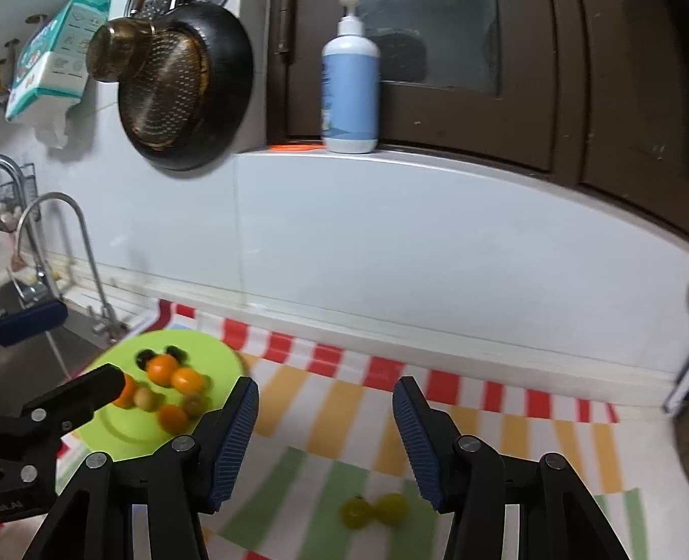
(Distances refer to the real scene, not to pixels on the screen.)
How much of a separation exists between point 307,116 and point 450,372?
0.363 m

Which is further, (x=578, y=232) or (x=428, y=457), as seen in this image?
(x=578, y=232)

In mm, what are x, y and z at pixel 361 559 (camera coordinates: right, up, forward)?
(17, -216, 170)

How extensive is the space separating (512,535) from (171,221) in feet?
1.813

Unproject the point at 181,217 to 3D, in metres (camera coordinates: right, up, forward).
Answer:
(-0.224, 0.090, 0.386)

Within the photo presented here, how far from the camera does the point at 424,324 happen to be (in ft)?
1.182

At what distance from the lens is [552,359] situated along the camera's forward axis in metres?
0.325

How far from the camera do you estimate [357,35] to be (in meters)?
0.252

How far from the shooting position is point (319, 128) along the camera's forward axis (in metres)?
0.357

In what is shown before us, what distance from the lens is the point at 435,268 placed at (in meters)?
0.328

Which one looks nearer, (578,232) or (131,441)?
(131,441)

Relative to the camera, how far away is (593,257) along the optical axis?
0.266 m

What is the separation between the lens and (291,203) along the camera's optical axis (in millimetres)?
339

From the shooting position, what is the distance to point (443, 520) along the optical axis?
0.201 metres

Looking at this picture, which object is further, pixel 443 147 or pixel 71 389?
pixel 443 147

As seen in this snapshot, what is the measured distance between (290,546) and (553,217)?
38.7cm

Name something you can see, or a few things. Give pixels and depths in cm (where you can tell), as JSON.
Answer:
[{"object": "sink", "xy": [17, 356]}, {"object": "cloth", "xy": [322, 436], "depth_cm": 28.5}]

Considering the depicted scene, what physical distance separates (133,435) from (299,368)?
0.217m
